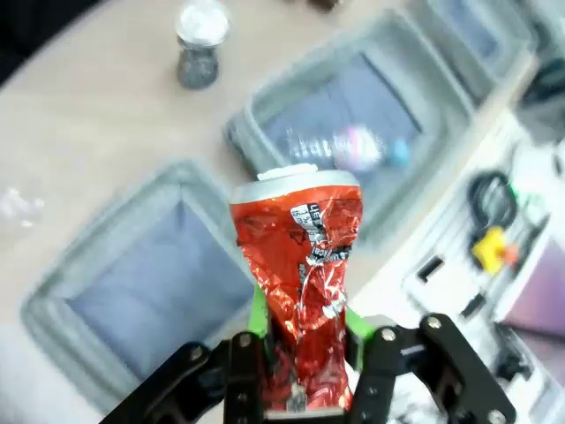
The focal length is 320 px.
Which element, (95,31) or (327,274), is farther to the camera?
(95,31)

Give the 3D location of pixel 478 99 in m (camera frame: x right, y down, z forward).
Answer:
(0.349, -0.211, 0.473)

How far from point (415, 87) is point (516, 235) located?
1.705 feet

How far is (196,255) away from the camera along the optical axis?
1.234 ft

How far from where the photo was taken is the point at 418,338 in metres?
0.104

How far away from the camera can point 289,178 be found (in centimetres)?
11.8

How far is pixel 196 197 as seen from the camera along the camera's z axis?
373 mm

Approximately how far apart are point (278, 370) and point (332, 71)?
0.388 meters

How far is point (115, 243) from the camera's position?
0.350 metres

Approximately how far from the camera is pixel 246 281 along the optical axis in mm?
388

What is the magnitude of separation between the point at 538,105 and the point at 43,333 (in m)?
2.209

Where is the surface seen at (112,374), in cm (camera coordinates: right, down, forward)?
(-21.7, 20.0, 33.3)

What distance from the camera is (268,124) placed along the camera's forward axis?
1.318 ft

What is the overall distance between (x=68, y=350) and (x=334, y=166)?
0.409 meters

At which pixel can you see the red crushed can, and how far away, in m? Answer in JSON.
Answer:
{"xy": [299, 256], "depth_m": 0.119}

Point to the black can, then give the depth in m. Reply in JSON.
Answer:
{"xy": [199, 41], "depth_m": 0.274}

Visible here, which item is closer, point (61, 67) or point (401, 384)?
point (61, 67)

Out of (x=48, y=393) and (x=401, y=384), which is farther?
(x=401, y=384)

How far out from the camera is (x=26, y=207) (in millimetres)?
329
